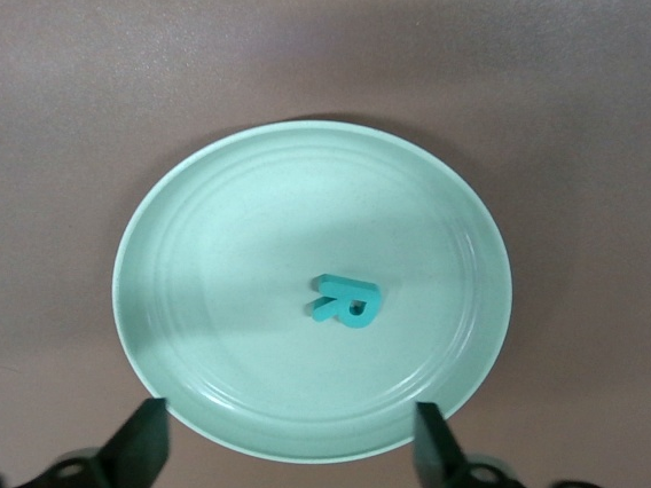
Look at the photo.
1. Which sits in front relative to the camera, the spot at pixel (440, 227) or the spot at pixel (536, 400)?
spot at pixel (440, 227)
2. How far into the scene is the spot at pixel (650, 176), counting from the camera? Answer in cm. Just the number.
22.7
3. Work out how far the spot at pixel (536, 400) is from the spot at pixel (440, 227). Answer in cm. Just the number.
14.6
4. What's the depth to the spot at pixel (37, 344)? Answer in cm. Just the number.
25.6
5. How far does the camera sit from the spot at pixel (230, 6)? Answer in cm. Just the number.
19.2
